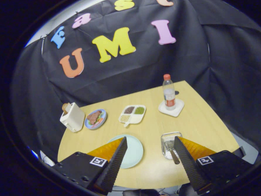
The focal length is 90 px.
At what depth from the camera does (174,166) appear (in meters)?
0.226

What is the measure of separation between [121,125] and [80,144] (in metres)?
0.340

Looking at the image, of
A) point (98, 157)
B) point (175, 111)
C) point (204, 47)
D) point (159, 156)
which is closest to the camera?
point (98, 157)

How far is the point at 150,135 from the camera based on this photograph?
0.406 meters

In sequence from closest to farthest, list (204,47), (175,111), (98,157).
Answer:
(98,157), (175,111), (204,47)

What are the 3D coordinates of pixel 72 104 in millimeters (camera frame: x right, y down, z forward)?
(-495, 59, 676)

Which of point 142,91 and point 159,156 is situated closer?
point 159,156

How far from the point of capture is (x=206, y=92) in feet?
2.714

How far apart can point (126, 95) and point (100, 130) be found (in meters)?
0.439

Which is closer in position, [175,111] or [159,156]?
[159,156]

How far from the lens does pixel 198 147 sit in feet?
0.259

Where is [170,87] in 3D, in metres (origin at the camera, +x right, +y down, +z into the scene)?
(0.191, -0.058, 0.428)

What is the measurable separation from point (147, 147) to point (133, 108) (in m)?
0.317

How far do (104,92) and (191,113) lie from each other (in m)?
0.841

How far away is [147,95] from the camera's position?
0.752 meters

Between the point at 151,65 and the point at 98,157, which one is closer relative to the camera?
the point at 98,157

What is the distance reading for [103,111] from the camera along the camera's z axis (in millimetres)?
699

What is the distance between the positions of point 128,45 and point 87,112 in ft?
2.594

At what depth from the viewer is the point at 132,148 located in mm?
368

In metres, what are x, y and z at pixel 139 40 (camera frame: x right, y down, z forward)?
(0.041, -0.592, 0.706)

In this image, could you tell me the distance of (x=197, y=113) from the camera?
395 millimetres

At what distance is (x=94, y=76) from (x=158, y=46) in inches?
27.28

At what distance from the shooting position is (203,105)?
41.4cm
